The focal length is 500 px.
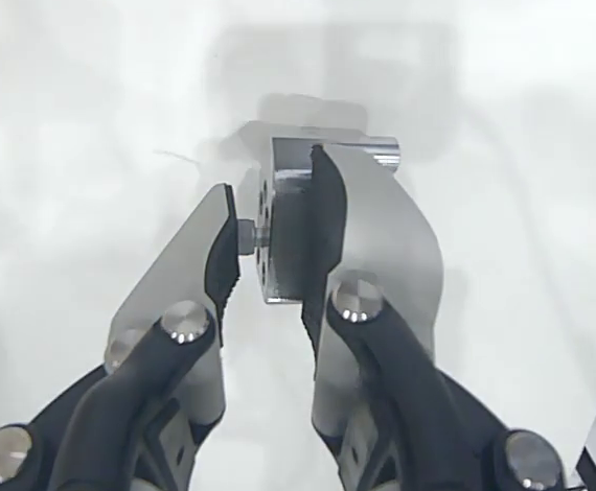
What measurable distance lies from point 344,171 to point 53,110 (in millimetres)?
93

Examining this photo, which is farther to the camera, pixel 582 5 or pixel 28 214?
pixel 28 214

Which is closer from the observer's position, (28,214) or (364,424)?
(364,424)

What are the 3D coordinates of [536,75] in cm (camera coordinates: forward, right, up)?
(13.1, 6.5, 4.6)

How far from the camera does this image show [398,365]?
7.7cm

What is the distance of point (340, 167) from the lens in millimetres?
109

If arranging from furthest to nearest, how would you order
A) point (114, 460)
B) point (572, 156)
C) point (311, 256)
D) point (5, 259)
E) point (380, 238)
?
point (5, 259)
point (572, 156)
point (311, 256)
point (380, 238)
point (114, 460)

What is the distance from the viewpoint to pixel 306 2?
0.126 metres

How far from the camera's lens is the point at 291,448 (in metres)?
0.191

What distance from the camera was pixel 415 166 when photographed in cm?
14.4

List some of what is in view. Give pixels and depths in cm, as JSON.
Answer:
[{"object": "small silver metal block", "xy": [278, 256], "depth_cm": 12.5}]

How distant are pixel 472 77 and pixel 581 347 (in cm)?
9.8

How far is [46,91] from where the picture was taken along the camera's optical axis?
0.460ft

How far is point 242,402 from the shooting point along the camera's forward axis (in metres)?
0.183

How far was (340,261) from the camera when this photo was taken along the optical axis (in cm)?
9.6

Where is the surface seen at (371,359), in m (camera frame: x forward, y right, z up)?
(0.078, 0.011, -0.017)

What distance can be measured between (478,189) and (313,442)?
0.109m

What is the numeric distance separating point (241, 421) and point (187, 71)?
124 millimetres
